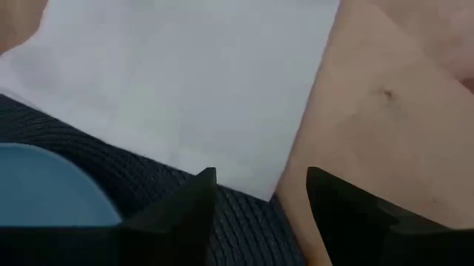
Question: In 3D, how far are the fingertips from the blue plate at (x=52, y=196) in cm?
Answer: 13.9

